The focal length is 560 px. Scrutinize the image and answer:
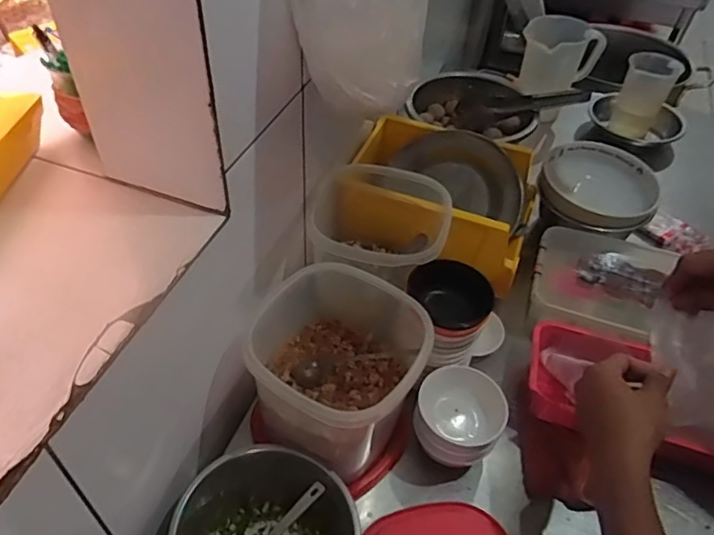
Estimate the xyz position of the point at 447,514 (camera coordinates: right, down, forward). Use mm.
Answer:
(97, 266, 614)

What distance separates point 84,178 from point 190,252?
0.157 metres

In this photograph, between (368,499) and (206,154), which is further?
(368,499)

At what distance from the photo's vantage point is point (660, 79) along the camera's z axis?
1089 mm

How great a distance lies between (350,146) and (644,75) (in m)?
0.608

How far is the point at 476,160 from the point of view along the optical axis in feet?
2.811

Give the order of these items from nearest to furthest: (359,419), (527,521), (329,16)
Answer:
(329,16) < (359,419) < (527,521)

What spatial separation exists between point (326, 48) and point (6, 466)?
0.376m

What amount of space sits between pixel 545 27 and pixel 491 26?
1.022 metres

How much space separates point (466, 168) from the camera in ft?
2.834

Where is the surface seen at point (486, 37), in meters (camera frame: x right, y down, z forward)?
(0.457, -0.818, 2.026)

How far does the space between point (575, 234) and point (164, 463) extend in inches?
24.77

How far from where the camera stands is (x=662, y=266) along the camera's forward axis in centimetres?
79.9

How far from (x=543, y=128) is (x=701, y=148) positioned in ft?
0.932

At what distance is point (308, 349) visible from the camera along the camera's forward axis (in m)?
0.635

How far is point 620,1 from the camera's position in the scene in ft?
5.902

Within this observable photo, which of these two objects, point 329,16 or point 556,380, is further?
point 556,380

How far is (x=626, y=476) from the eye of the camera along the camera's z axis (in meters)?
0.473

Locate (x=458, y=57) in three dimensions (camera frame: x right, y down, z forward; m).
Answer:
(0.363, -0.763, 2.066)

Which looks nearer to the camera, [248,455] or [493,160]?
[248,455]

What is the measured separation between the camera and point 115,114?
47.1 centimetres

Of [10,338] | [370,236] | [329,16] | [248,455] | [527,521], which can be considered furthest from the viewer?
[370,236]

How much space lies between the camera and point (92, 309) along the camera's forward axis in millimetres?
418
